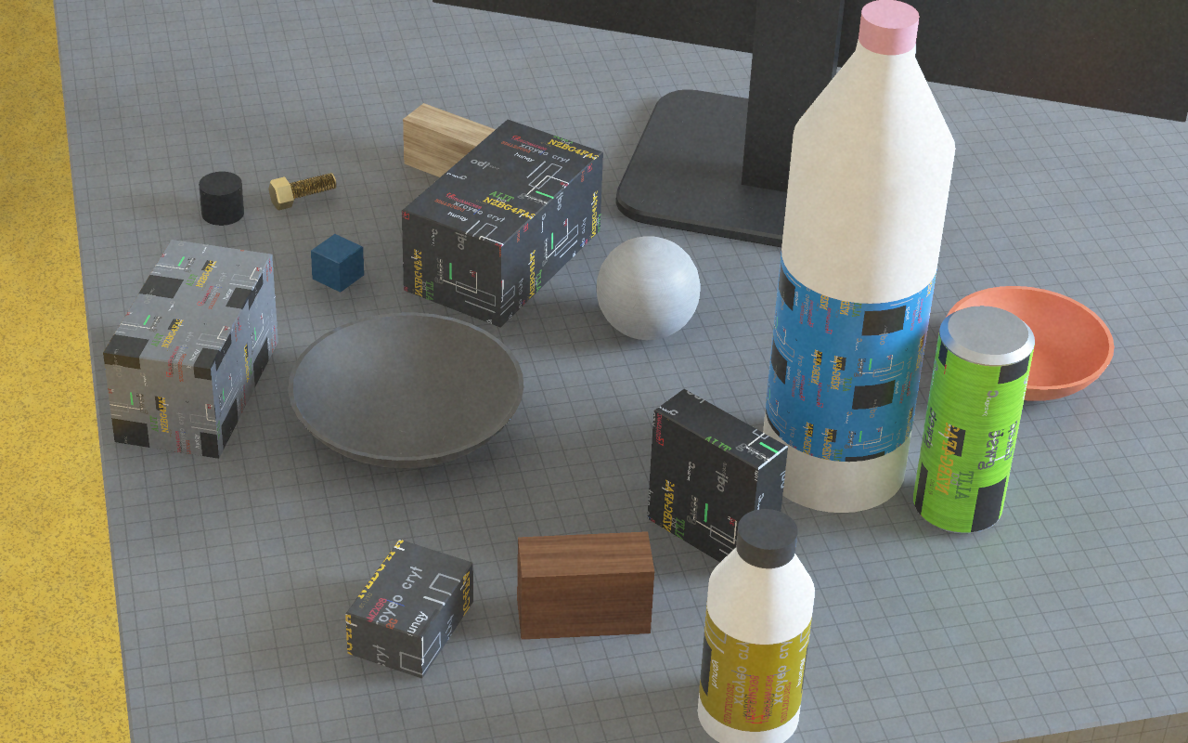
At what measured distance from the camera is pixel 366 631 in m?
1.231

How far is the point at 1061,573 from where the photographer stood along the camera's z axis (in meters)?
1.318

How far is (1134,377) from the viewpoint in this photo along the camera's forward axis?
4.799 ft

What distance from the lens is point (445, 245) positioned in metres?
1.467

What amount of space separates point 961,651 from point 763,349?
0.284 meters

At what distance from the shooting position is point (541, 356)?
4.792 feet

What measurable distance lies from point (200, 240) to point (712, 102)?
0.396 meters

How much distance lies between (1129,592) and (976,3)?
0.420 meters

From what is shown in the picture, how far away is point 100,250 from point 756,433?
0.509 meters

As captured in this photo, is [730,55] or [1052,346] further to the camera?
[730,55]

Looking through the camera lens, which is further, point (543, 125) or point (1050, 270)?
point (543, 125)

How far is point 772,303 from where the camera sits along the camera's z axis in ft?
4.962

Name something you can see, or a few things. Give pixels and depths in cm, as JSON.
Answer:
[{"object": "bottle", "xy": [756, 634], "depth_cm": 115.0}, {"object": "bowl", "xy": [406, 389], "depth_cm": 142.3}]

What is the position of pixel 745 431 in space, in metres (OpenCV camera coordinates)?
(0.085, 0.034, 1.278)

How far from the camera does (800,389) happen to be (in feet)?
4.293

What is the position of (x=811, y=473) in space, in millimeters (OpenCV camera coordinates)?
(128, 60, 1338)

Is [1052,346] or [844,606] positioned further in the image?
[1052,346]

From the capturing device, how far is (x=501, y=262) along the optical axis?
1.449 meters
